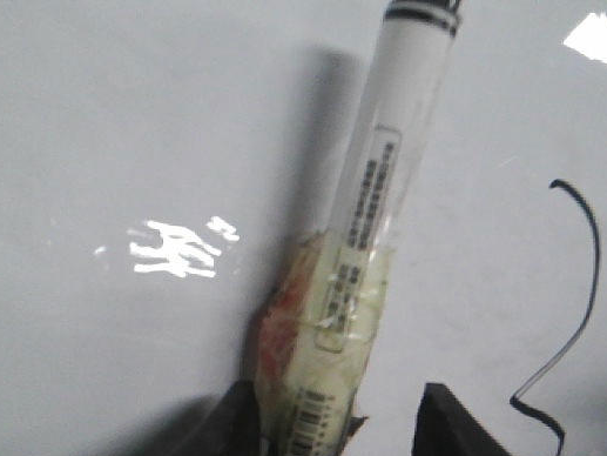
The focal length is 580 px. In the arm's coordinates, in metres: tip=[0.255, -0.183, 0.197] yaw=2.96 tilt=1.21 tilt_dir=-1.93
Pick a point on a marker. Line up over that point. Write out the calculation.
Marker: at (319, 326)
Spot straight below the gripper: (340, 423)
Gap right in the picture ≈ -0.013 m
Gap up in the picture ≈ 0.008 m
Picture right, in the arm's axes = (cos(yaw), sin(yaw)) = (cos(2.96), sin(2.96)) = (-0.984, 0.181)
Picture up, in the arm's axes = (-sin(yaw), cos(yaw)) = (-0.181, -0.984)
Move = gap right × picture right + gap up × picture up = -0.013 × (-0.984, 0.181) + 0.008 × (-0.181, -0.984) = (0.011, -0.010) m
Target = tip + move = (0.255, -0.183) + (0.011, -0.010) = (0.266, -0.193) m
Distance to move = √(0.011² + (-0.010)²) = 0.015 m
Already lined up (within 0.02 m)? 0.015 < 0.02, so yes
